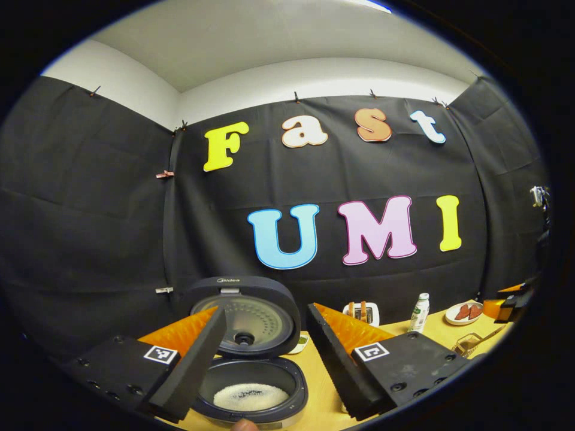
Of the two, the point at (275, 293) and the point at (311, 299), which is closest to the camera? point at (275, 293)
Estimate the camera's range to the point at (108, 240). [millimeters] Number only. 564
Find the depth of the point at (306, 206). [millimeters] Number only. 861
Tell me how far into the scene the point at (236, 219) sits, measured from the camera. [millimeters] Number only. 894
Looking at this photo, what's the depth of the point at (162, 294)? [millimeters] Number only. 804
